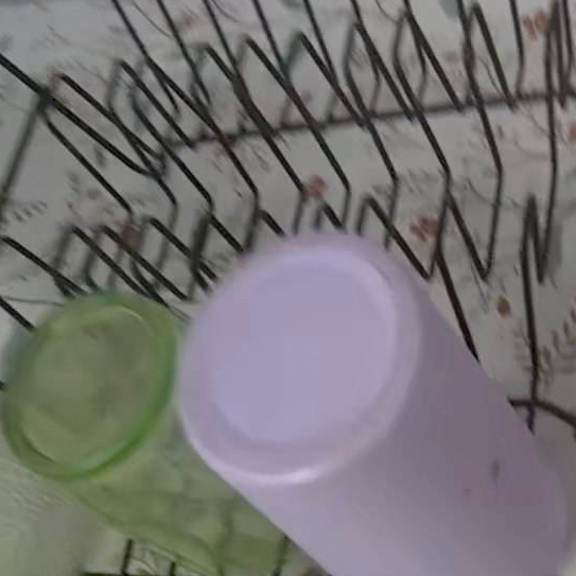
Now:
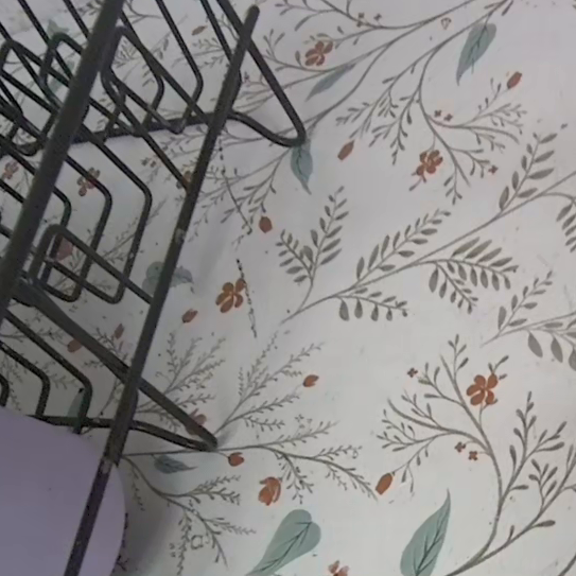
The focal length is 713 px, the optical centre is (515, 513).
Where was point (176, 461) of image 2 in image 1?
hidden
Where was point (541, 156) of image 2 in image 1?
out of view
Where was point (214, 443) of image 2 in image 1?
hidden
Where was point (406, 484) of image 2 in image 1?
out of view
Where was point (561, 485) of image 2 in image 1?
out of view
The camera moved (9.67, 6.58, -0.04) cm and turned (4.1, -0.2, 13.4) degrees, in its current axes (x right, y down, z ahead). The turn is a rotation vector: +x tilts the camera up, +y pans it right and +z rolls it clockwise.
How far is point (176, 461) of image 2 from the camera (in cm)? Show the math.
Match in image 1: hidden, so can't triangulate
Depth by eye ~ 31.2 cm
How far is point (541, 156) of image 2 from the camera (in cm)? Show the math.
Match in image 1: out of view, so can't triangulate
Depth by eye ~ 30.1 cm
